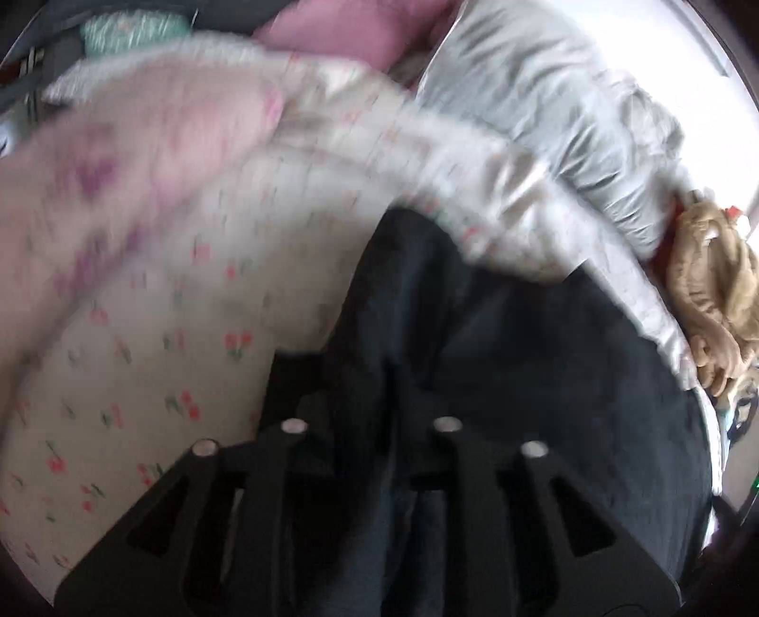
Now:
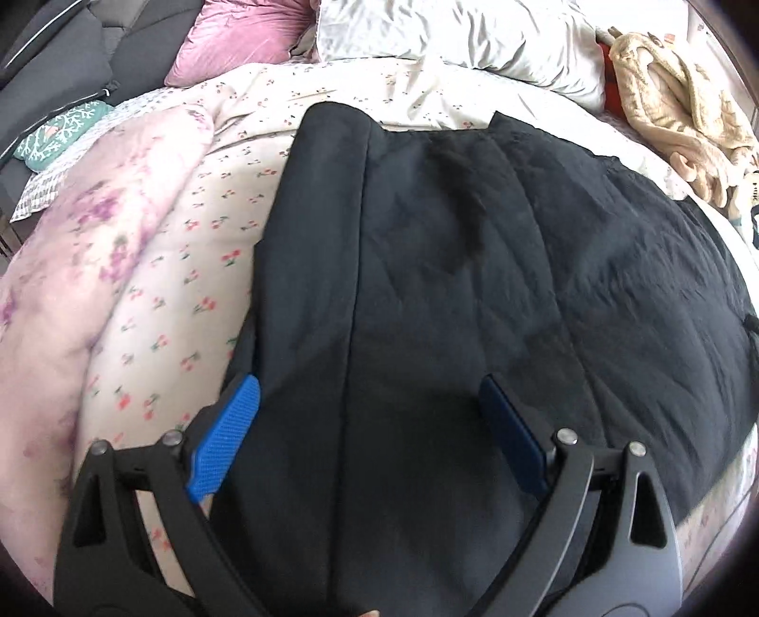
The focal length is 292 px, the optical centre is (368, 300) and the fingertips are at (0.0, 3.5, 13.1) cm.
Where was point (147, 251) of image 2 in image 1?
[132, 254]
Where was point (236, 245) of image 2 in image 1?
[251, 326]
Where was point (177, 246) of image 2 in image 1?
[170, 272]
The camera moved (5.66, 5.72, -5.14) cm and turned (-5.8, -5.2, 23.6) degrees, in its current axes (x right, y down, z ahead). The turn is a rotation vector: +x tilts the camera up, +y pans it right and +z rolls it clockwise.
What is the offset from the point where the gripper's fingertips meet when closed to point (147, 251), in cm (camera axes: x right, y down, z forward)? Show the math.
Same point in image 1: (132, 254)
Lens distortion: too large to triangulate
Depth by eye ≈ 19.7 cm
Right of the camera ≈ -19.2 cm
Down from the camera ≈ -4.2 cm
From the fingertips = (right, down, depth) − fingertips = (-19.2, -4.2, 19.7) − (0.0, 3.5, 13.1) = (-19.2, -7.7, 6.6) cm
Between the fingers? no
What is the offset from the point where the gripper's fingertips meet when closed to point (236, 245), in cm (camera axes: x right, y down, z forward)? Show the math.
Same point in image 1: (251, 326)
Lens distortion: too large to triangulate
Depth by eye ≈ 19.6 cm
Right of the camera ≈ -9.6 cm
Down from the camera ≈ -4.0 cm
From the fingertips = (right, down, depth) − fingertips = (-9.6, -4.0, 19.6) − (0.0, 3.5, 13.1) = (-9.6, -7.5, 6.5) cm
Between the fingers? no
